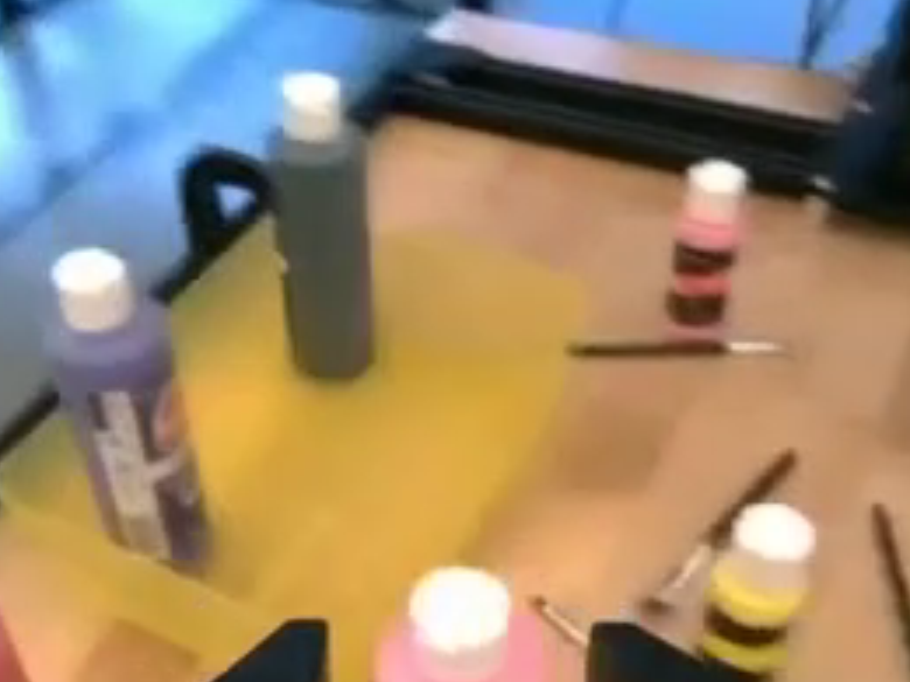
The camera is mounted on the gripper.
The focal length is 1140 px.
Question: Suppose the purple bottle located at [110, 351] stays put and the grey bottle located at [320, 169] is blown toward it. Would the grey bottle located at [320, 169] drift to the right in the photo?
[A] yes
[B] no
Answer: B

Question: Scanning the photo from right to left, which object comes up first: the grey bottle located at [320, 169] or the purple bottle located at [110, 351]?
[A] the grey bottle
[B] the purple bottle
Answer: A

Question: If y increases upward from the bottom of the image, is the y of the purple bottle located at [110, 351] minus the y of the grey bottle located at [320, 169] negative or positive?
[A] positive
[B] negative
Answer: B

